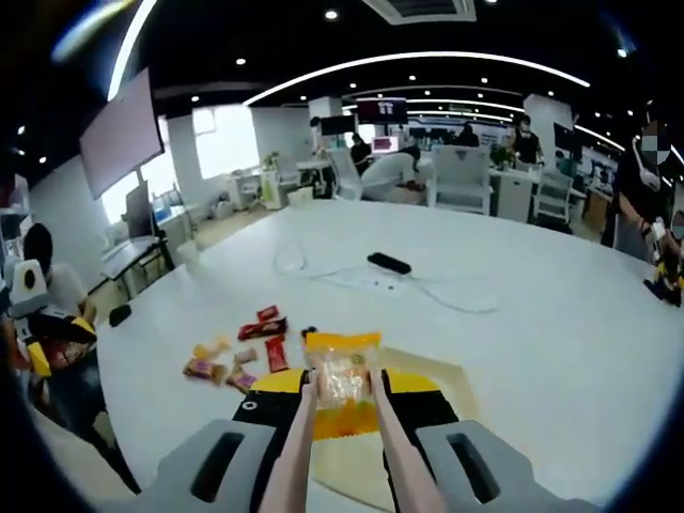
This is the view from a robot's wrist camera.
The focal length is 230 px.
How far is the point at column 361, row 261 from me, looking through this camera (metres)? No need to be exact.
0.56 m.

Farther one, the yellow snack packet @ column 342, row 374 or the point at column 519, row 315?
The point at column 519, row 315.

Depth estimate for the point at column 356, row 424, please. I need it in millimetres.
107 mm.

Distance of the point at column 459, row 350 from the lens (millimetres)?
301 mm.

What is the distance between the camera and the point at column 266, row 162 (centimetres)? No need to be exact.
379 cm.

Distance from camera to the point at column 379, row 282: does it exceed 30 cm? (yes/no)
Yes.

